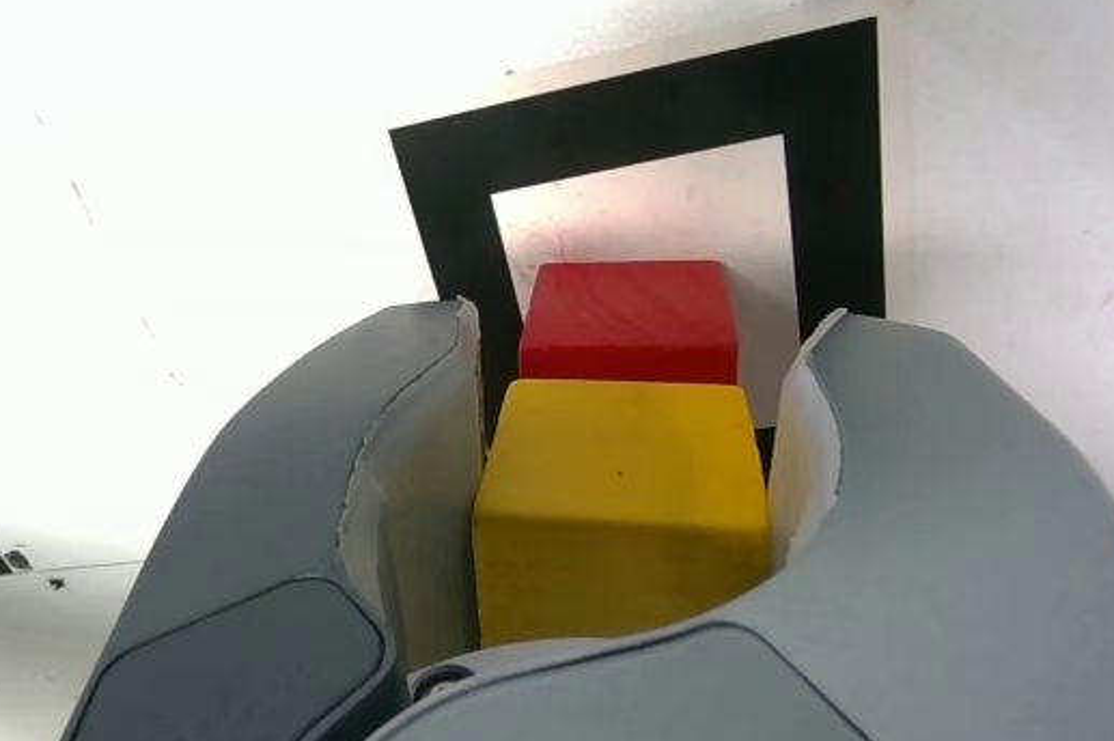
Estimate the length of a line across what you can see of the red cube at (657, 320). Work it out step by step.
True size ≈ 3.9 cm
Edges: (529, 316), (734, 323)
Apparent size = √((734 - 529)² + (323 - 316)²) = 205 px
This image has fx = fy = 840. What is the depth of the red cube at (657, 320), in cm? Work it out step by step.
Depth = focal length × true size / apparent size = 840 × 3.9 / 205 = 16.0 cm
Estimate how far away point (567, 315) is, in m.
0.167
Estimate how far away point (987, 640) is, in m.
0.059
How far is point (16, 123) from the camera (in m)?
0.192
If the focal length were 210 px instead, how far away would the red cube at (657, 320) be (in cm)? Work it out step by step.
Depth = focal length × true size / apparent size = 210 × 3.9 / 205 = 4.0 cm
